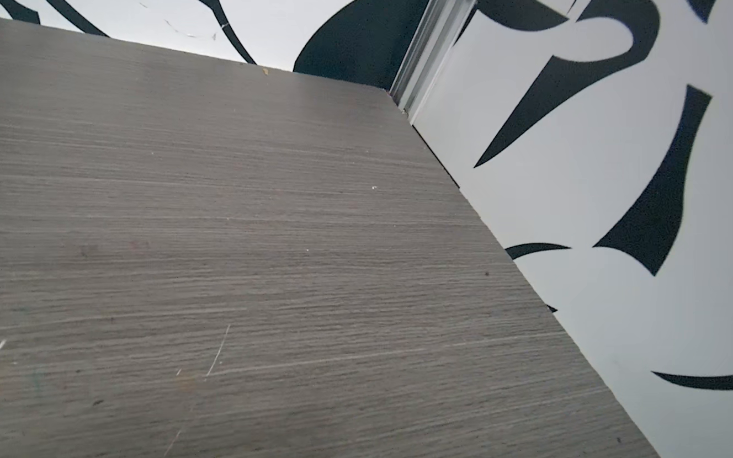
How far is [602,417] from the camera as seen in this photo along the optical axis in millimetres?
247

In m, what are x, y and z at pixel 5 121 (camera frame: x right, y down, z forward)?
(-0.234, -0.068, 0.203)

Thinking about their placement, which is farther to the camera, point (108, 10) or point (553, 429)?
point (108, 10)

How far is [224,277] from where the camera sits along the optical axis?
0.638 ft

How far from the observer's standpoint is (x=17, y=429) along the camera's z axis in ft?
0.346

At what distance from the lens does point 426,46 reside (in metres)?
0.486

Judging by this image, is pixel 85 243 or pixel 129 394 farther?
pixel 85 243

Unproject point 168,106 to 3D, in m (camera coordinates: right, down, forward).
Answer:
(-0.164, -0.095, 0.288)

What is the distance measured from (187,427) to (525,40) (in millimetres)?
426

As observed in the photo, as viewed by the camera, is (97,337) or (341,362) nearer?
(97,337)

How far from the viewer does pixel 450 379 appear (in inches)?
8.51

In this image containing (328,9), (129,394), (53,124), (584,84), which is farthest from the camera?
(328,9)

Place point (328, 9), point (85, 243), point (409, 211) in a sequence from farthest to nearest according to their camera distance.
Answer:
point (328, 9)
point (409, 211)
point (85, 243)

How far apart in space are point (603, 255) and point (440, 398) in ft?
0.682

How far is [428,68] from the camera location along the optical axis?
504mm

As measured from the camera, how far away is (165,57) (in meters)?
0.341

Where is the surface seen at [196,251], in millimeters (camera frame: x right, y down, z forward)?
(-99, 12, 199)

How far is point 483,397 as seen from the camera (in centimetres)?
21.7

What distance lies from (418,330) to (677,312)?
0.188m

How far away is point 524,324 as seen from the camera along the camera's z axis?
27.8 centimetres

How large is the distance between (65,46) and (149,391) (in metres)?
0.314

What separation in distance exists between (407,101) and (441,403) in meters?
0.400

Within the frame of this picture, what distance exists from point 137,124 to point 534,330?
31.4 cm
